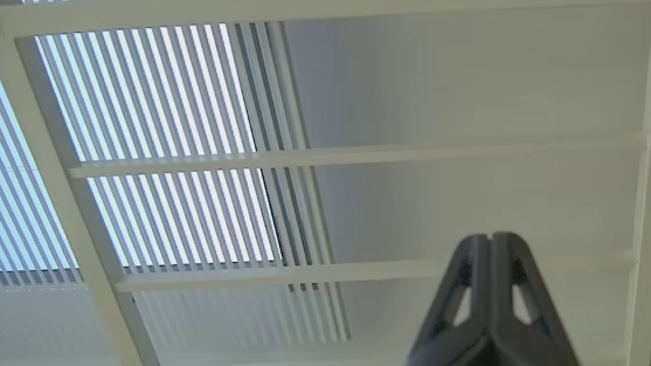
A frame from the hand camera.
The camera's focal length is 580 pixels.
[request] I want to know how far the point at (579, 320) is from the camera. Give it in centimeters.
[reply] Depth: 104.8 cm.
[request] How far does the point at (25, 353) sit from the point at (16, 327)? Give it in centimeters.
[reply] 7.0 cm or so.
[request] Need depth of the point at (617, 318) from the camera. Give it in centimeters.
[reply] The depth is 102.5 cm.
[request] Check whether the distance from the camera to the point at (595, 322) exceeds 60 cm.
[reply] yes
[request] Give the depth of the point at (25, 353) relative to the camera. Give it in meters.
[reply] Estimated at 1.454 m.
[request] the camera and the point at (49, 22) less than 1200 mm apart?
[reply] yes
